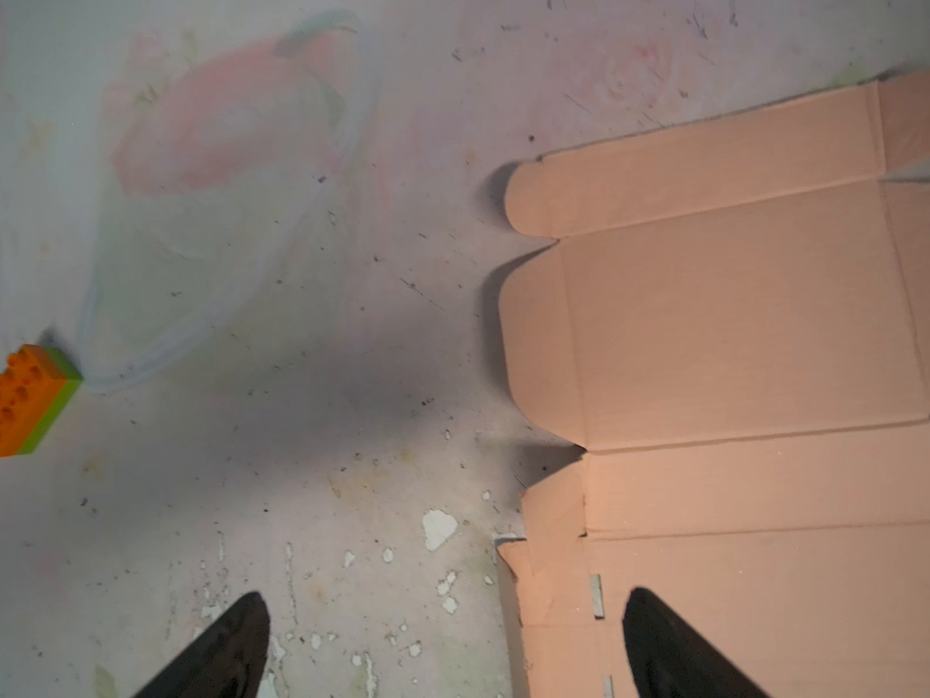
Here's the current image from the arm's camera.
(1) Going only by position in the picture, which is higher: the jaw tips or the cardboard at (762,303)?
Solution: The cardboard at (762,303)
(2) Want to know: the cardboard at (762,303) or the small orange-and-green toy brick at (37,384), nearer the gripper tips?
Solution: The cardboard
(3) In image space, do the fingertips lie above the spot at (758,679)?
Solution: Yes
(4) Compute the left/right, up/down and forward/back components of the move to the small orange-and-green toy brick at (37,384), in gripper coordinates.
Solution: 9.8 inches left; 0.9 inches down; 6.2 inches forward
